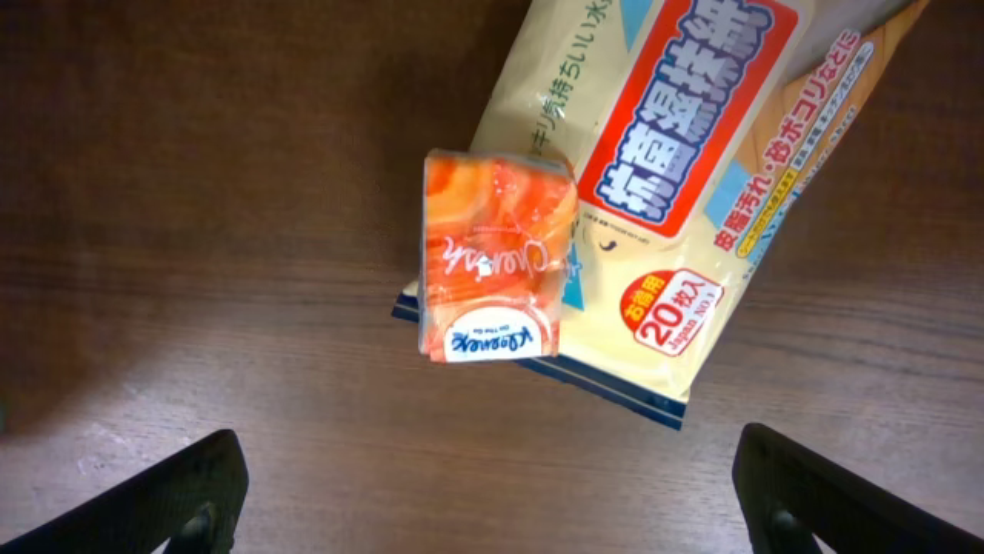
<question>To slide the orange sachet seen at column 500, row 200 away from the packet seen at column 648, row 91, which way do I push it, left or right, from the camera's view?</question>
<answer>left</answer>
<question>If the image's left-right axis were reversed, which side of the orange sachet seen at column 500, row 200 would the packet seen at column 648, row 91 be on: left or right?</question>
<answer>left</answer>
